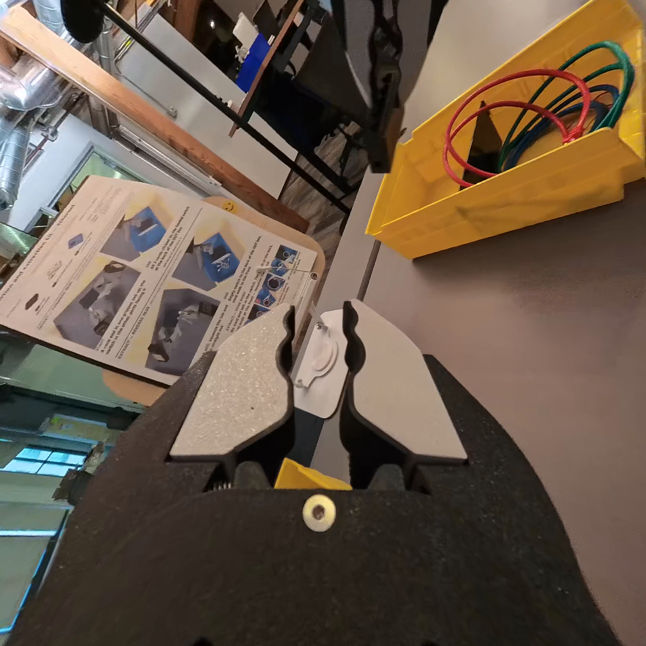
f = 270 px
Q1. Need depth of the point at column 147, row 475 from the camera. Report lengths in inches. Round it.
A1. 2

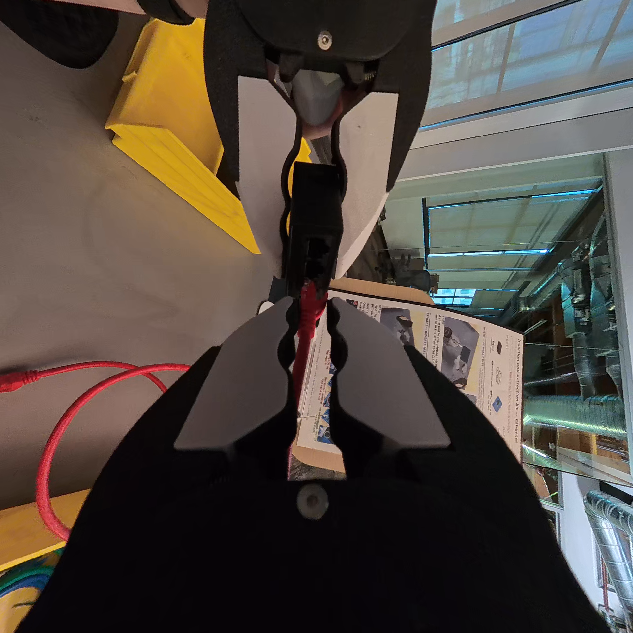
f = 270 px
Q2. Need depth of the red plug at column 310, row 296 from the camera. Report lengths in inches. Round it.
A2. 5

